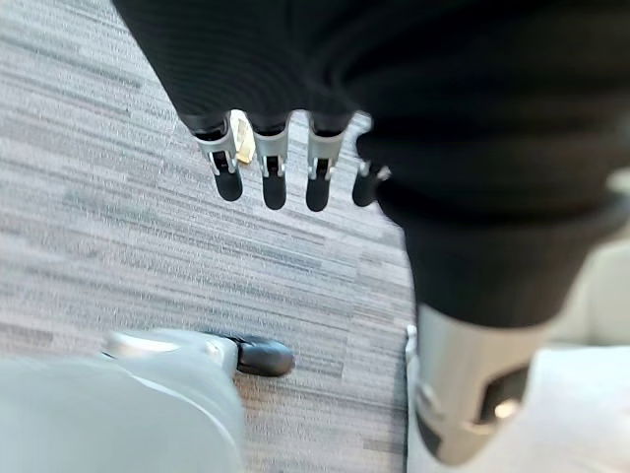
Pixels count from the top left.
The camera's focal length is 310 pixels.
80 centimetres: is the spot at pixel 264,275 farther than that from the camera? no
Seen from the camera, which is farther off, the spot at pixel 333,112 or the spot at pixel 417,309? the spot at pixel 333,112
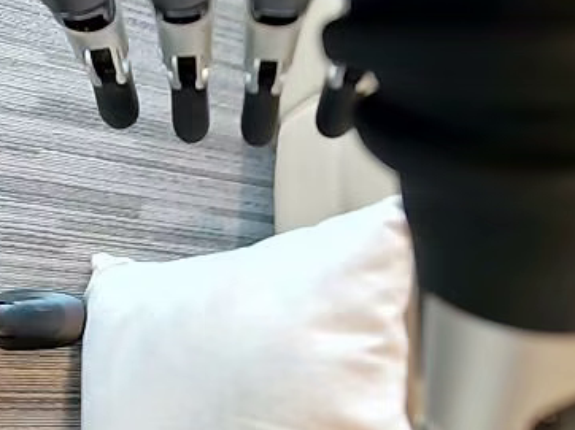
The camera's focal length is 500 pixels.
31 centimetres: is the spot at pixel 92,72 farther than that from the camera? no
Seen from the camera, which is farther off, the spot at pixel 313,243 or the spot at pixel 61,365? the spot at pixel 61,365
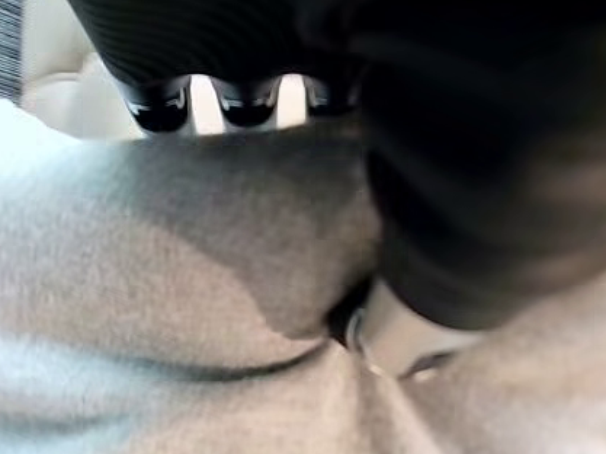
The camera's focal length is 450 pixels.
5.4 centimetres: is the spot at pixel 183,384 farther than that from the camera? yes
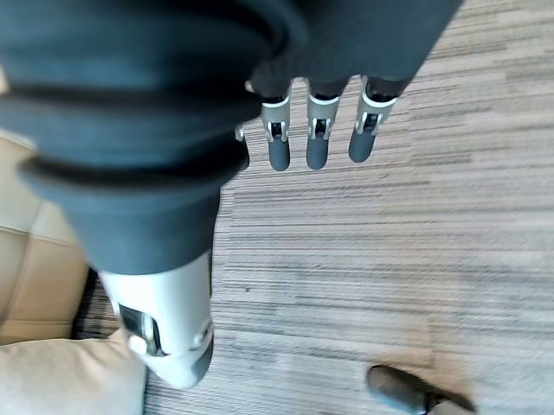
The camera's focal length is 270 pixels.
10 centimetres: is the spot at pixel 267,55 farther than that from the camera? no
